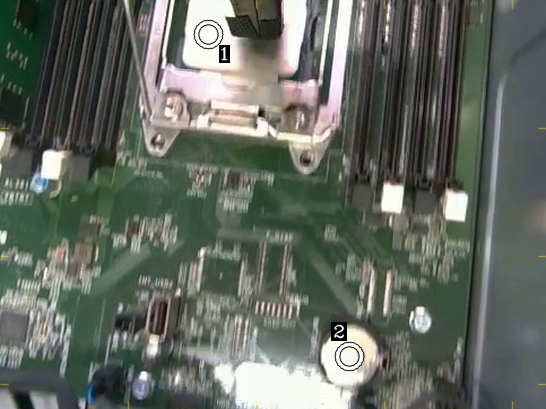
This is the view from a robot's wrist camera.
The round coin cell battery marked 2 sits 15.3 cm from the camera.
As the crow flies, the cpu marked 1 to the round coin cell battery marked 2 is 12.6 cm.
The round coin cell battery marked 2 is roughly 2.2 cm across.
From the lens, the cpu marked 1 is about 16.6 cm away.
